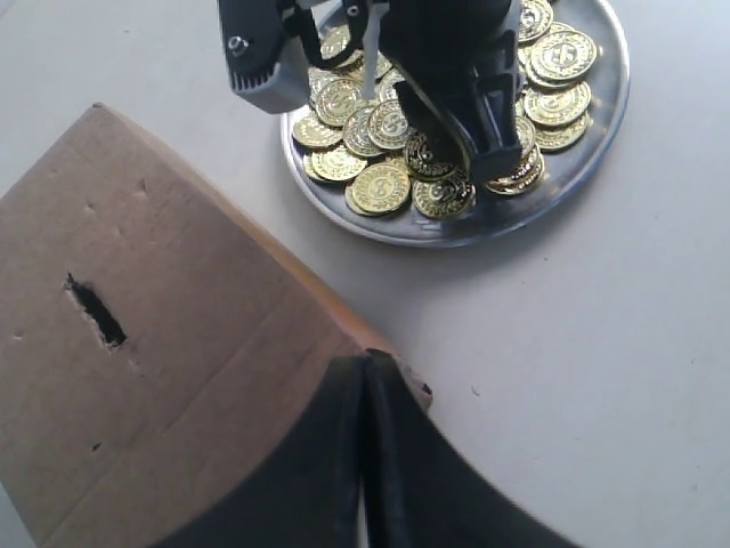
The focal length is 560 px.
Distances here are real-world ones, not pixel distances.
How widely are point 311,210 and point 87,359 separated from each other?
0.520ft

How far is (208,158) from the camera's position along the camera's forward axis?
0.387m

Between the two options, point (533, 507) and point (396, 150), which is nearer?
point (533, 507)

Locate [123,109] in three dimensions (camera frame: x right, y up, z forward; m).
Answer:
(-0.182, 0.106, 0.431)

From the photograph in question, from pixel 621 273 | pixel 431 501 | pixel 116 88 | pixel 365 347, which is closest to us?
pixel 431 501

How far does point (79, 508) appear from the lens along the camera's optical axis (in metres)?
0.203

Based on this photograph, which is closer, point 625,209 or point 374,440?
point 374,440

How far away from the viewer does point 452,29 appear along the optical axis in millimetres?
226

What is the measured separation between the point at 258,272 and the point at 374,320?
107 millimetres

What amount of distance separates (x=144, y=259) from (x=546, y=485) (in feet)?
0.662

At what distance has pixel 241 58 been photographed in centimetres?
21.2

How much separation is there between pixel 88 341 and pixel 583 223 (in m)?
0.239

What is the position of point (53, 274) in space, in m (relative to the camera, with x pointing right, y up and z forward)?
(-0.135, -0.011, 0.246)

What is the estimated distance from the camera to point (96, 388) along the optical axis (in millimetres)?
219

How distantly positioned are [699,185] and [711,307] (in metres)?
0.063

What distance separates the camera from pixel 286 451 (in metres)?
0.079

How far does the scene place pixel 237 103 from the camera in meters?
0.398

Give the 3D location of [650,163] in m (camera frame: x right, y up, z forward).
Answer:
(0.149, 0.044, 0.294)

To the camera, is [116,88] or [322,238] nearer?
[322,238]

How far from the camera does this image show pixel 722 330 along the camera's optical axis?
0.255 m

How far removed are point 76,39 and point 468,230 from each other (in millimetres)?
387

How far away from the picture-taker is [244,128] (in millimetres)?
387

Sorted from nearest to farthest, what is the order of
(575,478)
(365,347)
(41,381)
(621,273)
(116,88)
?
(365,347) < (41,381) < (575,478) < (621,273) < (116,88)
